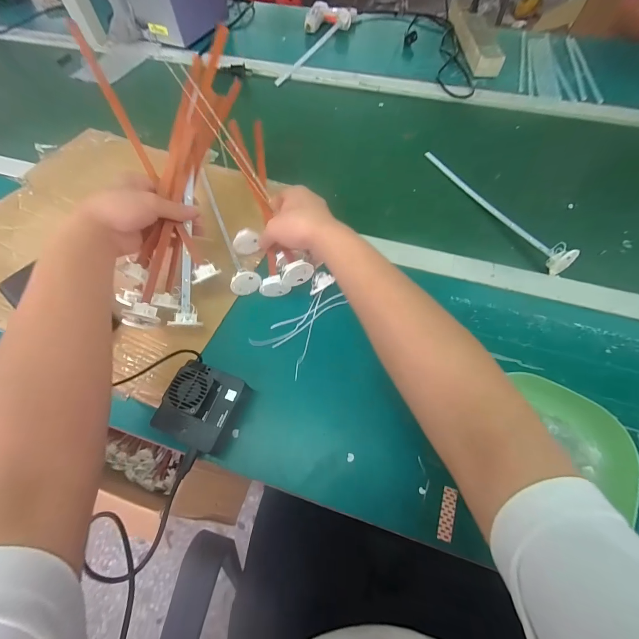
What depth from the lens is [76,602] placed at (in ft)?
0.60

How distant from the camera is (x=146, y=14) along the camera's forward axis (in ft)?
2.38

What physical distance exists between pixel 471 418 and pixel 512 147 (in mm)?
555

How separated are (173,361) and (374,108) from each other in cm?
60.8

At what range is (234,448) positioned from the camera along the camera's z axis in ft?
1.08

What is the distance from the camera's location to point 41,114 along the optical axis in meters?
1.26

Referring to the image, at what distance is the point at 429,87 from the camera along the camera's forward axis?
25.74 inches

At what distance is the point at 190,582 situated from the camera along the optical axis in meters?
0.41

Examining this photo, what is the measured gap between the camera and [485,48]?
643mm

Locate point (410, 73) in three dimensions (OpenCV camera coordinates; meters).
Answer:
(0.210, -0.574, 0.741)

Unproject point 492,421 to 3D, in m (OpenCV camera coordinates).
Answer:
(0.117, 0.070, 0.214)

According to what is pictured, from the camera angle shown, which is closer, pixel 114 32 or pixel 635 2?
pixel 114 32

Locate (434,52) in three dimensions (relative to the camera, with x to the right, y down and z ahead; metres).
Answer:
(0.265, -0.617, 0.737)

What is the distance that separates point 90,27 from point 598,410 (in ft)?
3.97

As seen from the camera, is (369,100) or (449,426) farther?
(369,100)

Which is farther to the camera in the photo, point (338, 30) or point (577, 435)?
point (338, 30)

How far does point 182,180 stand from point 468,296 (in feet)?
1.24

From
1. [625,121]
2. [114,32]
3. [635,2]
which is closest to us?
[625,121]

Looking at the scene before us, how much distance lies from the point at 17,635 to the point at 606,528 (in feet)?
1.00

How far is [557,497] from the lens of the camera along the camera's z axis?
18.0 cm

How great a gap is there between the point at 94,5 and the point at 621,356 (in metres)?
1.28

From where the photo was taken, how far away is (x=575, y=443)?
0.31 meters

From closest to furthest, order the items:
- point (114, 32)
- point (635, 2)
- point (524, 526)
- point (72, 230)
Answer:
1. point (524, 526)
2. point (72, 230)
3. point (114, 32)
4. point (635, 2)
